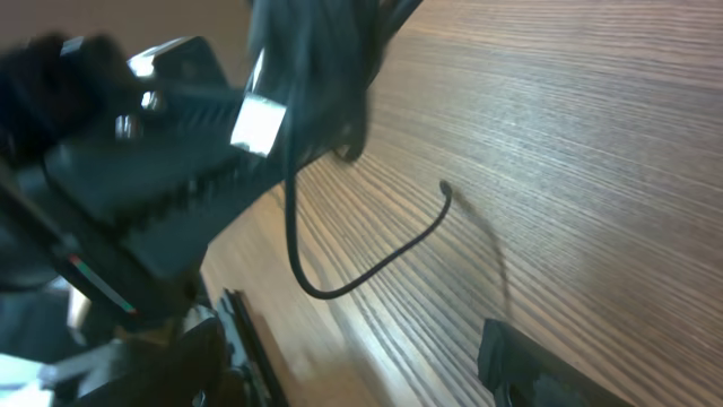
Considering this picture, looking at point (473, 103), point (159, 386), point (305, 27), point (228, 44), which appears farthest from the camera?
point (228, 44)

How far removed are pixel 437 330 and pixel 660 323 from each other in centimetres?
12.1

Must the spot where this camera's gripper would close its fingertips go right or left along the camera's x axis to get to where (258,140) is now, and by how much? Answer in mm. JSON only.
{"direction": "left", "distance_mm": 30}

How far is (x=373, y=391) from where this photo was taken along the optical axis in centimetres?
27.2

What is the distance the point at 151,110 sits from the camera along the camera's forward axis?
0.122 meters

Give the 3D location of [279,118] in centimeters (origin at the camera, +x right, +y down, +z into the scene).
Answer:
(-2.4, -2.6, 11.1)

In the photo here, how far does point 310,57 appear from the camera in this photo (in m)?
0.107

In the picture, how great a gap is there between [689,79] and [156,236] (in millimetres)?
256

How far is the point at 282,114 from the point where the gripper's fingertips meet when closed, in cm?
6.7

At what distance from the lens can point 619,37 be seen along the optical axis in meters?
0.217

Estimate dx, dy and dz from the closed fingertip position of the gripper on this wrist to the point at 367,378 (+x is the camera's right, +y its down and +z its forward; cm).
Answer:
(0.8, 9.9, 18.4)

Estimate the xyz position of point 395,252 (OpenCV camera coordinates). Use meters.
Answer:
(0.031, 0.040, 0.295)

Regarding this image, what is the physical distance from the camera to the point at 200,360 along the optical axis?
0.079 metres

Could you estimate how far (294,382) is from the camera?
0.338 m

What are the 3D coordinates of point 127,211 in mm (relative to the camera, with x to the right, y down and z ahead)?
(-68, 3, 108)

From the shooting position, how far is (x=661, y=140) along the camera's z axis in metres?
0.188

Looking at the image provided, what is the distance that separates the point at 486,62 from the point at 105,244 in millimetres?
276

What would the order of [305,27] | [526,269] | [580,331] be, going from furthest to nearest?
[526,269] > [580,331] > [305,27]

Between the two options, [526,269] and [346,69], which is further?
[526,269]

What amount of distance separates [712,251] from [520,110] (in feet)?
0.432

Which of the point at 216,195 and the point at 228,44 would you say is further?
the point at 228,44

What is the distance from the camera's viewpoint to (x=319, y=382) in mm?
315

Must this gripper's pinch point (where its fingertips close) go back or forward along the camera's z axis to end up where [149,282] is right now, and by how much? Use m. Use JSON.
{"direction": "forward", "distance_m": 0.028}

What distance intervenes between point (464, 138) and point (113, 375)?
0.306 m

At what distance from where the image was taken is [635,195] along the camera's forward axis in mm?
189

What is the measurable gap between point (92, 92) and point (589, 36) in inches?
10.61

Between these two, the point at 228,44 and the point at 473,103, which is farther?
the point at 228,44
